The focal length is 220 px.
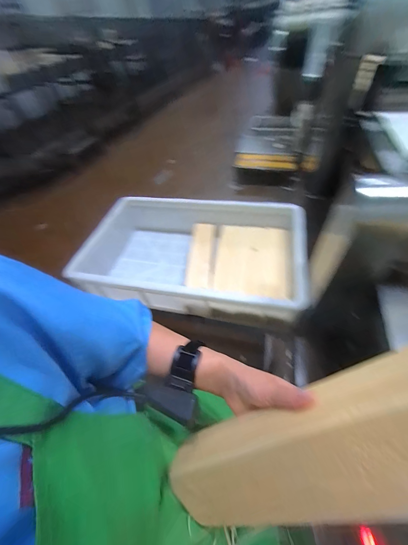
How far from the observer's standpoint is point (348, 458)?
168 mm

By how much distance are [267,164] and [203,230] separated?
166.2 centimetres

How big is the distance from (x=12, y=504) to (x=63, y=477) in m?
0.026

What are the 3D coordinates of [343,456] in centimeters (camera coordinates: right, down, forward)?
(10.4, 13.8, 16.8)

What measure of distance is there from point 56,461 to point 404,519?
246 mm

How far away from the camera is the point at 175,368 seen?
1.000 feet

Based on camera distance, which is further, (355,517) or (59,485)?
(355,517)

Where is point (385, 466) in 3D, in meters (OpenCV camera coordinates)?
(0.127, 0.135, 0.157)

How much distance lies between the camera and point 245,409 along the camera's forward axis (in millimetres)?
265

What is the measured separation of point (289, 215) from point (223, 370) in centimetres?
61.7

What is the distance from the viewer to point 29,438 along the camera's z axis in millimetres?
147

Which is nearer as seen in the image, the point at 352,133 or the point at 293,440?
the point at 293,440

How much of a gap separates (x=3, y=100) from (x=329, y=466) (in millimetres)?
2750

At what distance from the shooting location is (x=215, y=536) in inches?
12.77

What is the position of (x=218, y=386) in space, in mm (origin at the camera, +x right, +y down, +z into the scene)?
(18, 143, 283)

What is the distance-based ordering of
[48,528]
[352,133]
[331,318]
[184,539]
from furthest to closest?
[352,133], [331,318], [184,539], [48,528]

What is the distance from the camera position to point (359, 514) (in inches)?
6.80

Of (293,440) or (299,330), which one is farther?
(299,330)

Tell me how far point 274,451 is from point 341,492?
0.175 ft

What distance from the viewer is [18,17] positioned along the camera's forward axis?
1477mm

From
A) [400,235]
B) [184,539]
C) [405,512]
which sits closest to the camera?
[405,512]

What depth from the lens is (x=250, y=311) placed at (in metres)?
0.595

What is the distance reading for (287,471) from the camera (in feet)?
0.633
